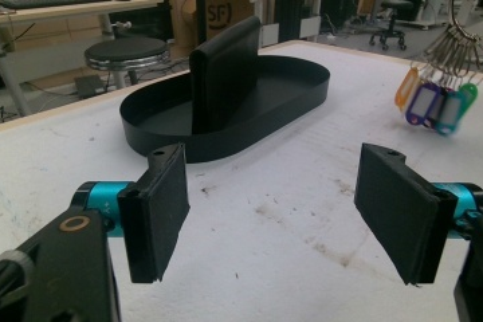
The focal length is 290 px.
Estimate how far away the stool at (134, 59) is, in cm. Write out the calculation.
Physical size ≈ 29.0 cm
Opposite edges: (87, 65), (168, 56)
Apparent size = √((168 - 87)² + (65 - 56)²) = 81 px
Depth = focal length · physical size / apparent size = 290 · 29.0 / 81 = 103.8 cm
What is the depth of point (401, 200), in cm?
8.2
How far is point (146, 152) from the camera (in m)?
0.276
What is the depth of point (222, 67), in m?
0.283
